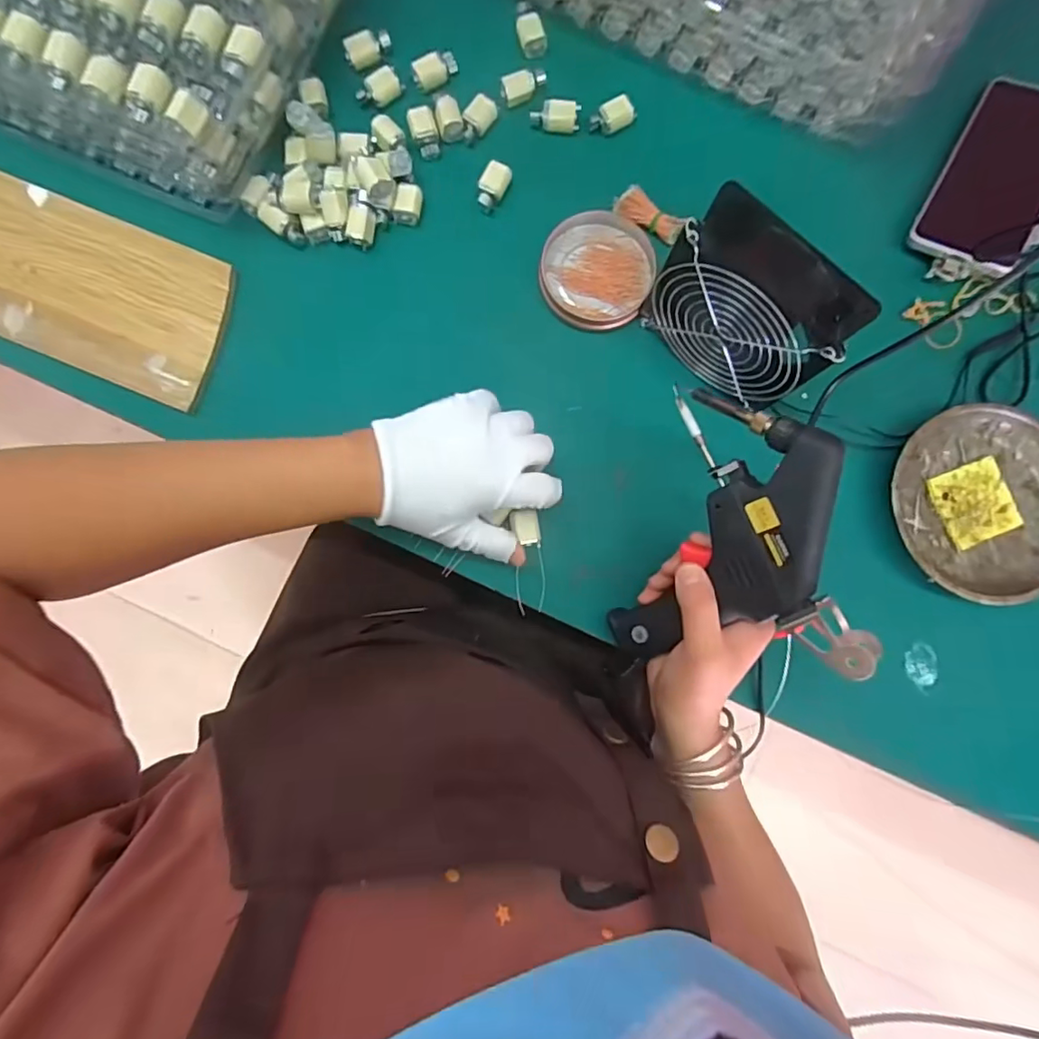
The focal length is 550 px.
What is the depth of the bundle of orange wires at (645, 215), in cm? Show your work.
Edges: (620, 195), (679, 234)
True size ≈ 5.6 cm
Size in pixels = √((679 − 620)² + (234 − 195)²) = 71 px
Depth = focal length × true size / size in pixels = 550 × 5.6 / 71 = 43.4 cm
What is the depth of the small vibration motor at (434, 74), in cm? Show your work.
Edges: (414, 82), (454, 59)
True size ≈ 3.7 cm
Size in pixels = √((454 − 414)² + (82 − 59)²) = 46 px
Depth = focal length × true size / size in pixels = 550 × 3.7 / 46 = 44.2 cm
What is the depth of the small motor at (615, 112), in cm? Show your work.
Edges: (590, 130), (634, 106)
True size ≈ 4.0 cm
Size in pixels = √((634 − 590)² + (130 − 106)²) = 50 px
Depth = focal length × true size / size in pixels = 550 × 4.0 / 50 = 44.0 cm
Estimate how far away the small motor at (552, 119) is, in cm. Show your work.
Edges: (529, 116), (578, 116)
True size ≈ 3.9 cm
Size in pixels = 578 − 529 = 49 px
Depth = focal length × true size / size in pixels = 550 × 3.9 / 49 = 43.8 cm
